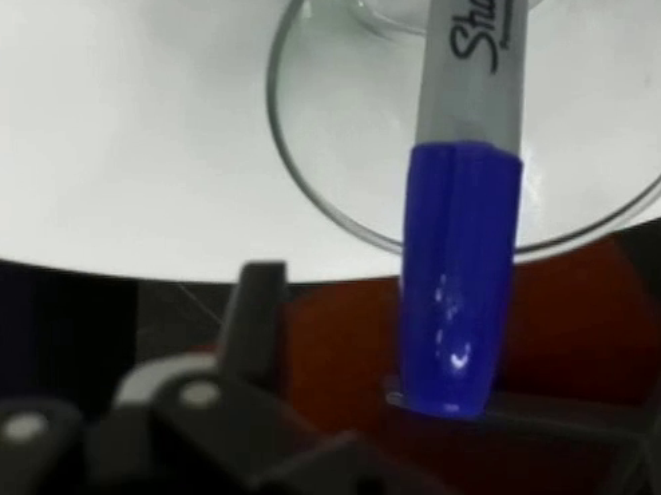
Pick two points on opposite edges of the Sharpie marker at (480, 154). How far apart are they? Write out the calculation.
True span ≈ 2.1 cm
Edges: (412, 149), (519, 158)
Apparent span = √((519 - 412)² + (158 - 149)²) = 107 px
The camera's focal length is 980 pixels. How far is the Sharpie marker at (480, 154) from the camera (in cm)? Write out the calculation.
Depth = focal length · true span / apparent span = 980 · 2.1 / 107 = 19.2 cm
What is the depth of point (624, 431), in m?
1.406
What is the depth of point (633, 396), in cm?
148.1
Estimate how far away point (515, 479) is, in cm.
159.9
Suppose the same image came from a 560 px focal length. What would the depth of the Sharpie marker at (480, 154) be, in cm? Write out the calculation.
Depth = focal length · true span / apparent span = 560 · 2.1 / 107 = 11.0 cm
